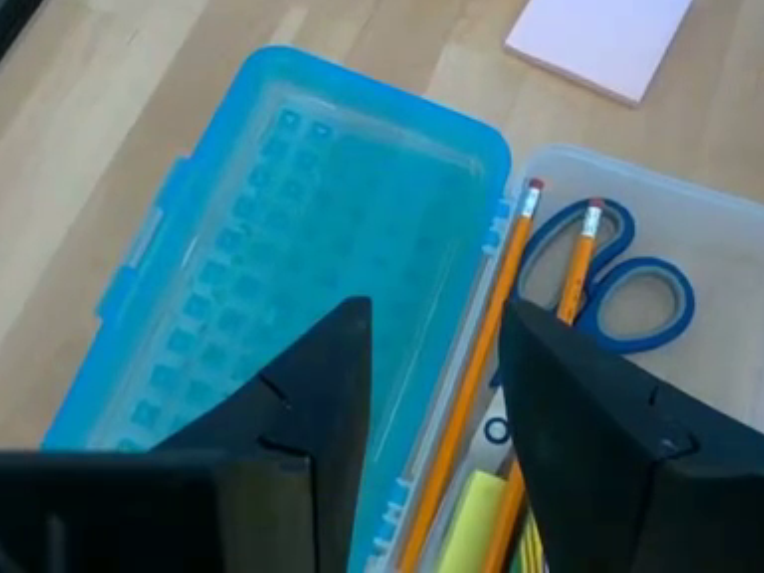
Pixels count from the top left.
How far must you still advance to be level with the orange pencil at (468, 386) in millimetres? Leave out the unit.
140
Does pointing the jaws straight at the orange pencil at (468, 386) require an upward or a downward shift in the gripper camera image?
down
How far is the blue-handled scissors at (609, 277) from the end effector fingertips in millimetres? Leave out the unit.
204
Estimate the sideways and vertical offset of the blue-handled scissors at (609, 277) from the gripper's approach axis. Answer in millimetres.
right 93; down 67
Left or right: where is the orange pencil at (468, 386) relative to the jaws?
right
